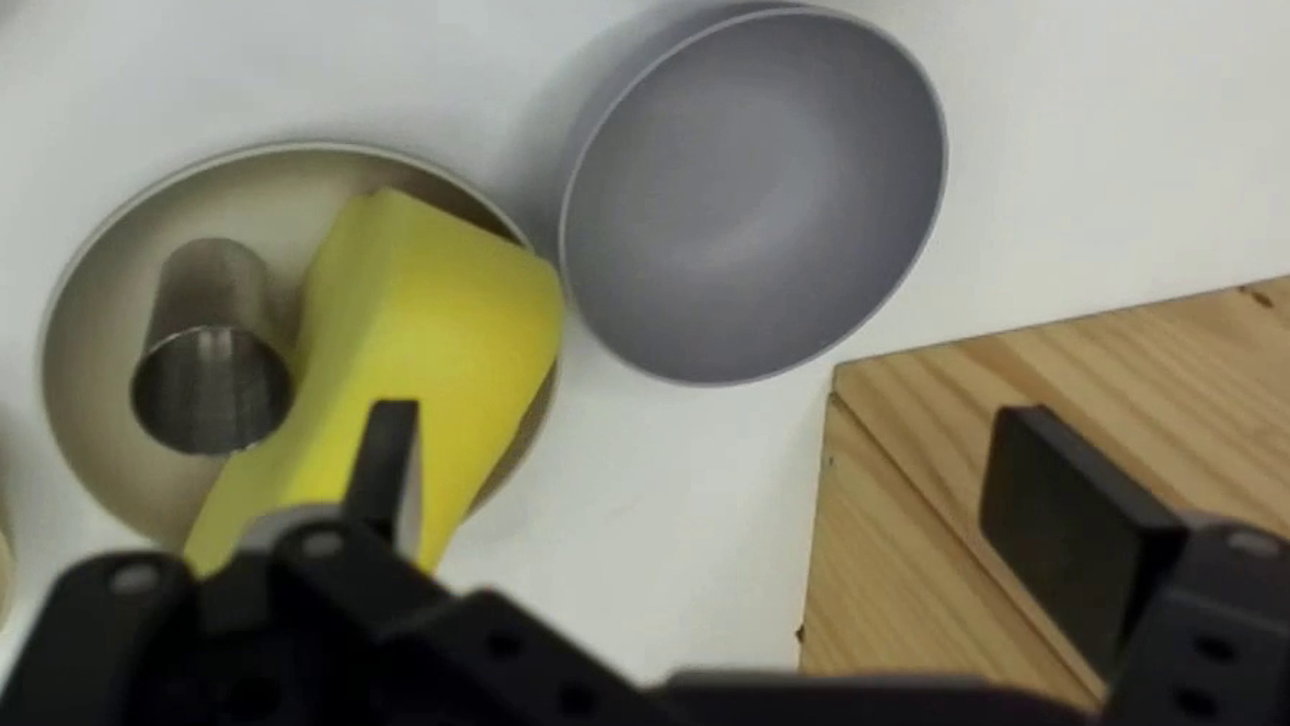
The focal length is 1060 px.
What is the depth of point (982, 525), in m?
0.164
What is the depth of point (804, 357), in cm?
48.8
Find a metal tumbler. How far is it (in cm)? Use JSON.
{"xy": [209, 386], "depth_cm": 41.4}
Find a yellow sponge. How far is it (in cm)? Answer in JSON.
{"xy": [432, 300], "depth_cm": 36.3}
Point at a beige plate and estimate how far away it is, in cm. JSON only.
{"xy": [259, 195], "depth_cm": 45.0}
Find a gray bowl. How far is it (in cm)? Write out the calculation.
Pixel: (753, 192)
Edges: (700, 384), (803, 7)
Span in pixels = √((803 − 700)² + (384 − 7)²) = 391 px
Real span ≈ 17.0 cm
Depth = focal length × real span ÷ span in pixels = 1060 × 17.0 ÷ 391 = 46.1 cm
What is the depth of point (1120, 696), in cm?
8.5
